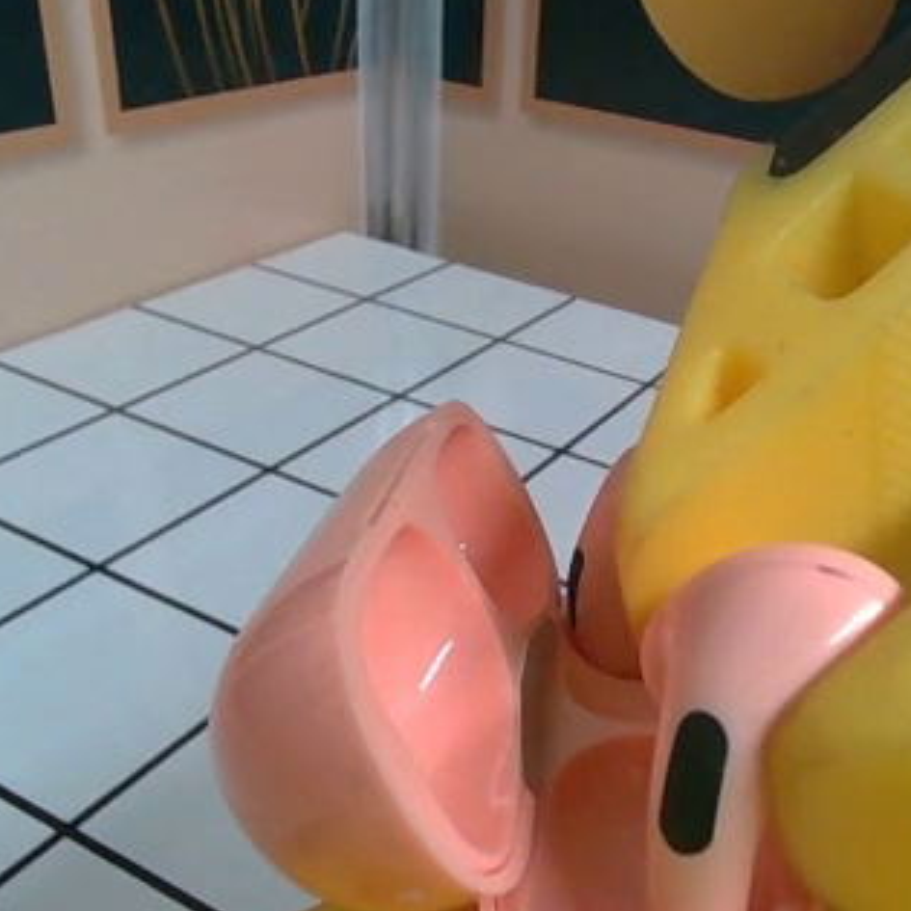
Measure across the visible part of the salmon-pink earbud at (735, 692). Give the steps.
Actual size: about 2.2 cm
Edge pixels: (647, 882), (805, 544)
Size in pixels = sqrt((805 - 647)^2 + (882 - 544)^2) = 373 px
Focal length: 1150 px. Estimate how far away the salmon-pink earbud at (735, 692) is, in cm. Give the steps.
Distance = focal length * actual size / size in pixels = 1150 * 2.2 / 373 = 6.8 cm
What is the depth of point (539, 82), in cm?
78.5
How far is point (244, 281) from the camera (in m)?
0.73
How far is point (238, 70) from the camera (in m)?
0.70
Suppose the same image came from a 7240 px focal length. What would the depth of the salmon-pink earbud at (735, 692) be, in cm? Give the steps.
Distance = focal length * actual size / size in pixels = 7240 * 2.2 / 373 = 42.7 cm
